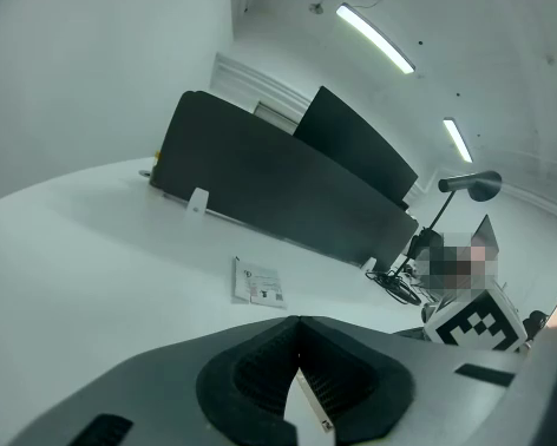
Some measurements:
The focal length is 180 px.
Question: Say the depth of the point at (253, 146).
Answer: 0.38 metres.

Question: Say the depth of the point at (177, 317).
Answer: 0.17 metres.

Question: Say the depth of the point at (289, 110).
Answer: 2.99 metres.

